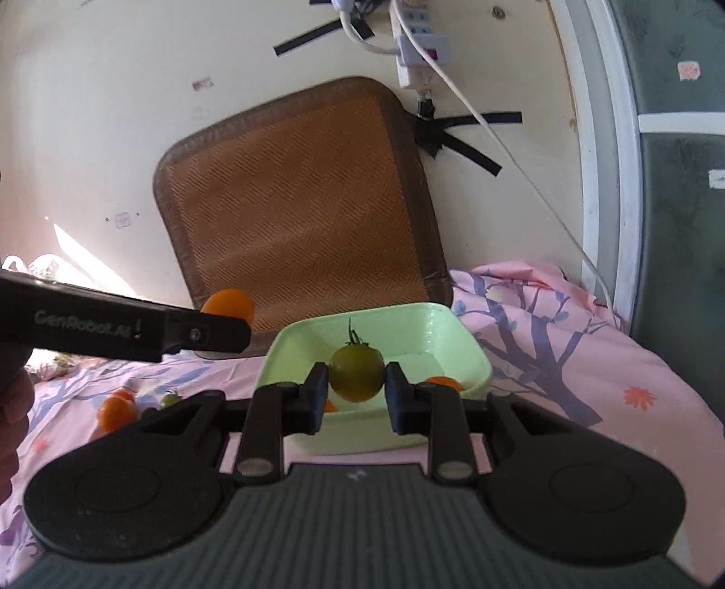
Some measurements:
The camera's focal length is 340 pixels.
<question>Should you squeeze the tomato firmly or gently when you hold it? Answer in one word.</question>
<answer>Gently</answer>
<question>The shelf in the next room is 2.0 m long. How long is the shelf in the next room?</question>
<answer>The shelf in the next room is 2.0 m long.</answer>
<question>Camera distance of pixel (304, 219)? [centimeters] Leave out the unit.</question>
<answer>44.7</answer>
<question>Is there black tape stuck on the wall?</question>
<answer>Yes, there is.</answer>
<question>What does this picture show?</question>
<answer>A black gripper holds a greenish tomato in front of a light green container on a pink patterned cloth, with more tomatoes nearby and a brown padded panel leaning against the wall.</answer>
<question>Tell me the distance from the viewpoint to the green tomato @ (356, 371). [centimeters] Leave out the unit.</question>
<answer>13.5</answer>
